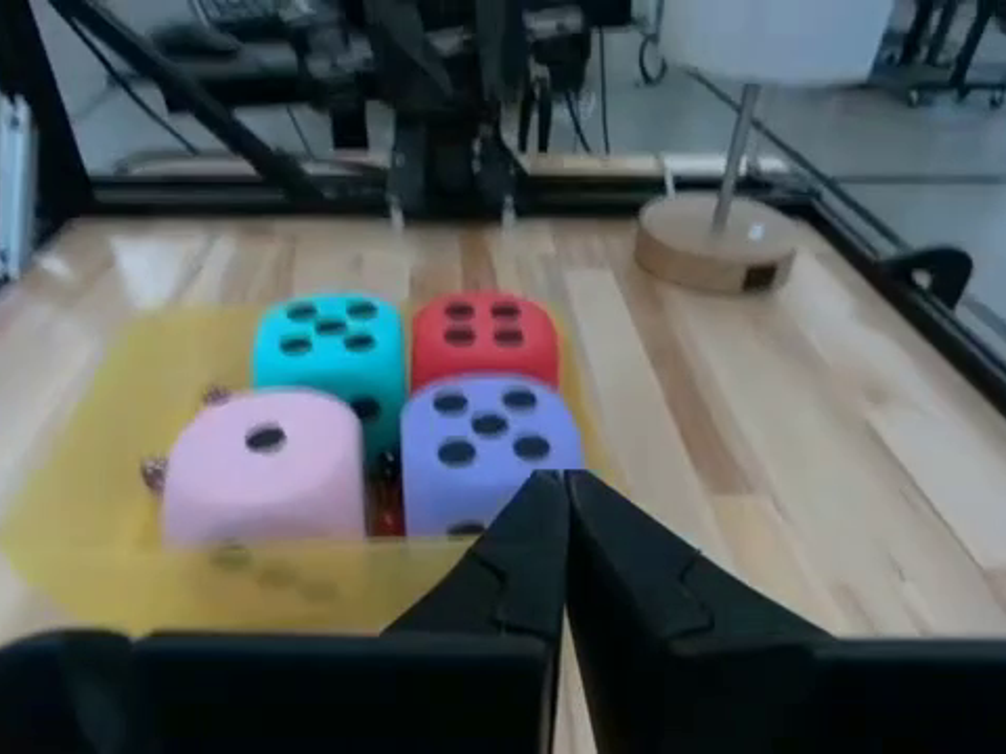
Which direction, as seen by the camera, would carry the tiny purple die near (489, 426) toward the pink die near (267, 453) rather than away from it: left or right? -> Left.
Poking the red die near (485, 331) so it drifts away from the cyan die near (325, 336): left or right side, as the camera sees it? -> Left.
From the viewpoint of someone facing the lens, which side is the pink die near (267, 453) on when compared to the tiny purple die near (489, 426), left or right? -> Right.
